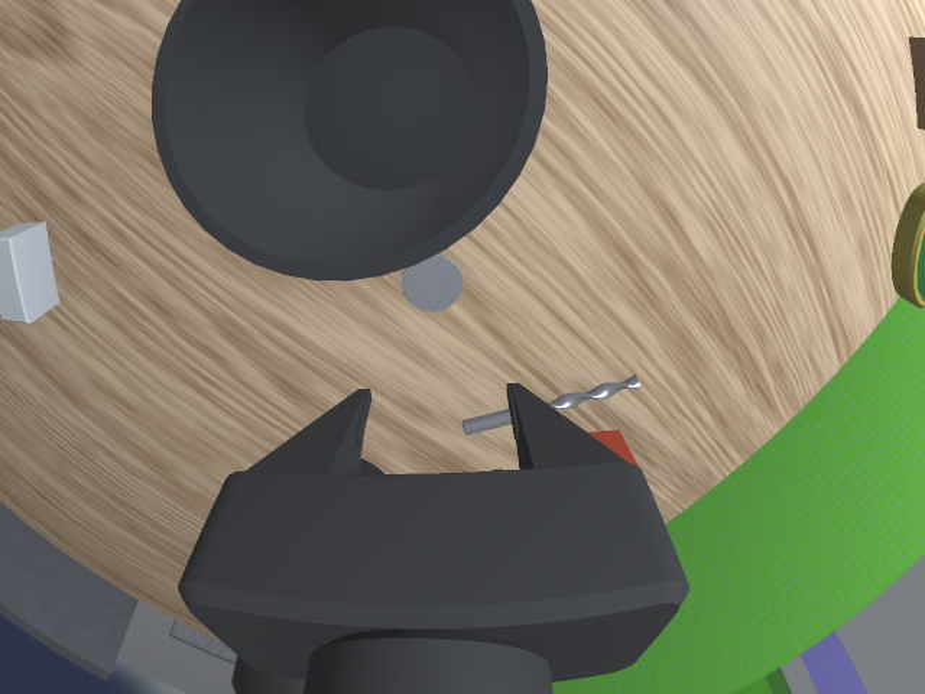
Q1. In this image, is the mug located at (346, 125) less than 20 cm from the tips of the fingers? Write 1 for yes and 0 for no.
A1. 1

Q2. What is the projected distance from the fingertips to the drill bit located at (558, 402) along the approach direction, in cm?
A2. Around 3 cm to go.

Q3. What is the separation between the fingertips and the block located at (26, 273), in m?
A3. It's 0.21 m.

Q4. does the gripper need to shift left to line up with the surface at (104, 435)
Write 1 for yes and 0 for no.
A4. 1

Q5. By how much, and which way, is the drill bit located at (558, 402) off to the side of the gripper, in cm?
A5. That's 6 cm right.

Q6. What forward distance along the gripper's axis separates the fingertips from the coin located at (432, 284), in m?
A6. The coin located at (432, 284) is 0.03 m ahead.

